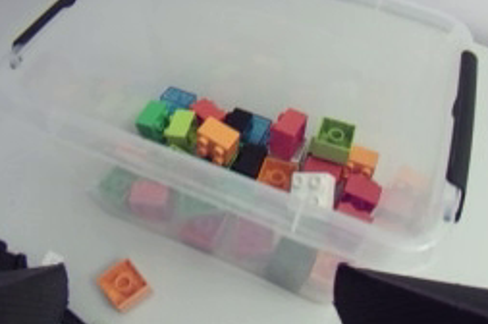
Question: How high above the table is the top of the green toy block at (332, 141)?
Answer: 5.8 cm

